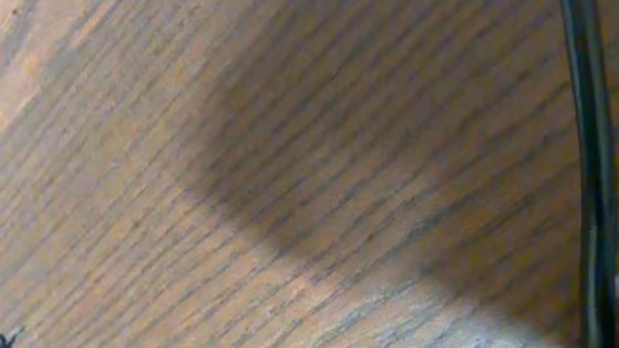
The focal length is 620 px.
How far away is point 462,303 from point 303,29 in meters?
0.06

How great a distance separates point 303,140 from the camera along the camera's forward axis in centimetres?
12.6

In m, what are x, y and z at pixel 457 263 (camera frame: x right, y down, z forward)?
(0.027, 0.016, 0.112)

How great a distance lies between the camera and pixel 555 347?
0.342 feet

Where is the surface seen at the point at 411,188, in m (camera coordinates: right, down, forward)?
(0.019, 0.003, 0.115)

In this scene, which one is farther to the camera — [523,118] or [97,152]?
[97,152]

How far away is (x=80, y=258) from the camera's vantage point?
0.16 meters

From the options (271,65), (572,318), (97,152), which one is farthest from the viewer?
(97,152)

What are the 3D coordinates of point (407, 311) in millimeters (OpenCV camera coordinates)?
(19, 26, 117)

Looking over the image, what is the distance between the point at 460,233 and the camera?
0.365 feet

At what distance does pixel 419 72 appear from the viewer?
0.372 ft

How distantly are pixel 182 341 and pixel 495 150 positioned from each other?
85mm

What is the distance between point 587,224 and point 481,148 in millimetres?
21

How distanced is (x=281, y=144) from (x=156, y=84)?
3.8 cm

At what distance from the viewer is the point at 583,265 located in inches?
3.98

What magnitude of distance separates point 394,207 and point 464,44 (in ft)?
0.11

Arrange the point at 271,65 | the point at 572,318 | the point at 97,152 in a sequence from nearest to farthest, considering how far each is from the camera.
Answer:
1. the point at 572,318
2. the point at 271,65
3. the point at 97,152

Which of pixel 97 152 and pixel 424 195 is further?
pixel 97 152

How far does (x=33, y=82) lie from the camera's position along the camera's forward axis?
0.17 m

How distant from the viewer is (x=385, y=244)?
0.12 metres

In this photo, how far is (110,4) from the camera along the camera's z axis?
15.2 centimetres

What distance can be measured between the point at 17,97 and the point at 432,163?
122 millimetres

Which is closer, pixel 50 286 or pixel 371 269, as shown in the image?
pixel 371 269
